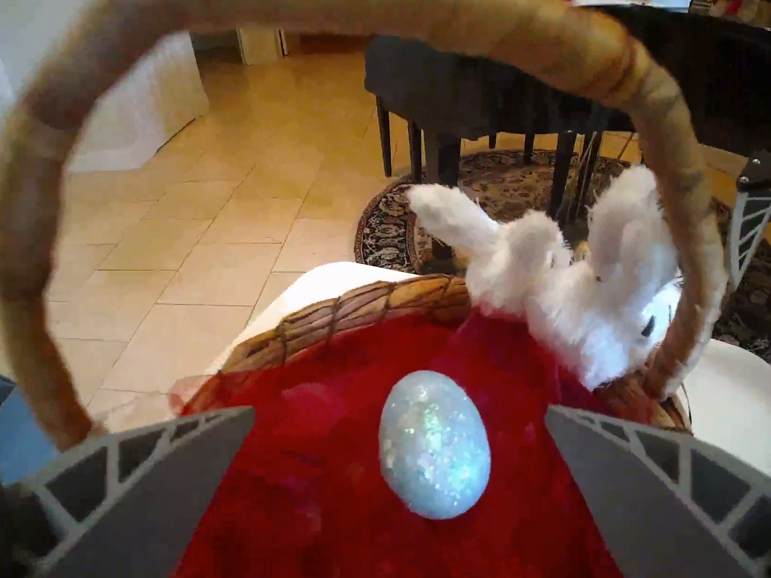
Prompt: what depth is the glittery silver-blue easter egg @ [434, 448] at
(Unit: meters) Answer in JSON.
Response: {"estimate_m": 0.153}

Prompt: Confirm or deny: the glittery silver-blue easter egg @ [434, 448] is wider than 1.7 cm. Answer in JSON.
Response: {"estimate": true}

